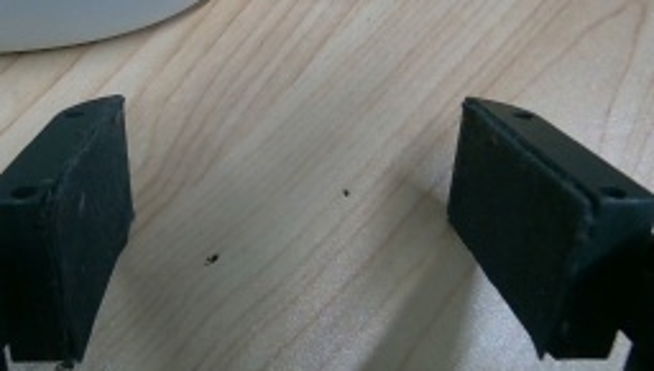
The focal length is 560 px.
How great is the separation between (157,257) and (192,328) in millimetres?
15

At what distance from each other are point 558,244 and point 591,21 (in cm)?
8.6

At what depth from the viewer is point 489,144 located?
0.286 feet

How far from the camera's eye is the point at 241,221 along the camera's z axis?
0.349 feet

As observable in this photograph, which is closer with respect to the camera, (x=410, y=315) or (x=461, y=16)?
(x=410, y=315)

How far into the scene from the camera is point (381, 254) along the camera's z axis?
10.8cm

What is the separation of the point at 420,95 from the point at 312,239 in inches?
1.59

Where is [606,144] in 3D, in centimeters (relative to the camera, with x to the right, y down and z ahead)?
(5.8, -0.9, 12.4)

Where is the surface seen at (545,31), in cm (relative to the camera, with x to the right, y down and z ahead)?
(5.0, -3.6, 13.4)

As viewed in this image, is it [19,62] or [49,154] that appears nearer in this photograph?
[49,154]

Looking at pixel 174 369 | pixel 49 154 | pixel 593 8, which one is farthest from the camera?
pixel 593 8

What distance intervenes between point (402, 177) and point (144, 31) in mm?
65

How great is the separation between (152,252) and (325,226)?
0.109 ft

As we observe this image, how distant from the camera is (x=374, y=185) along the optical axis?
0.11 m

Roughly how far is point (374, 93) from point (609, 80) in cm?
5.3

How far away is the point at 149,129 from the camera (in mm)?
111

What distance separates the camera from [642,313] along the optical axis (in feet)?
0.23

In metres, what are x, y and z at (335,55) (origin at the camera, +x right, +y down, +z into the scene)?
(0.002, -0.029, 0.124)

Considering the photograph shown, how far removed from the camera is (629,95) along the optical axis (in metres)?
0.13

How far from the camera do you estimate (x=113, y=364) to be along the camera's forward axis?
93 mm

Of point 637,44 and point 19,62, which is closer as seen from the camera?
point 19,62

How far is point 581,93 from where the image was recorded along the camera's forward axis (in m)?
0.13

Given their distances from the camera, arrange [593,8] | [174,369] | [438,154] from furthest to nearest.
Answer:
1. [593,8]
2. [438,154]
3. [174,369]
